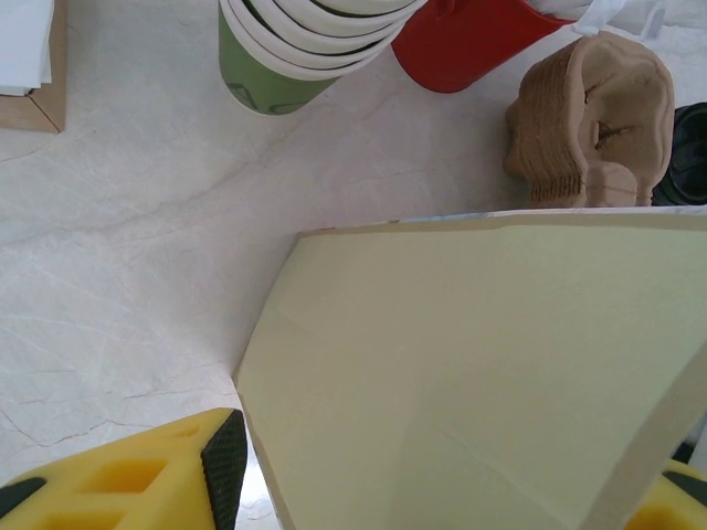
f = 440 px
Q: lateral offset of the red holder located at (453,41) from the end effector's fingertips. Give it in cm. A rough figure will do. 7 right
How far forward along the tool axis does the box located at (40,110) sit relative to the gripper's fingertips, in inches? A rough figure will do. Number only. 6
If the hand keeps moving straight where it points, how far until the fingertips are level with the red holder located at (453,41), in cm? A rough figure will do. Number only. 25
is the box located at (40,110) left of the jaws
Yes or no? Yes
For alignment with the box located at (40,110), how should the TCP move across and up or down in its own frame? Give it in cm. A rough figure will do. 15 left / 5 up
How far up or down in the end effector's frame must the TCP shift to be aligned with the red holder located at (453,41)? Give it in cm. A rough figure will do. 8 up
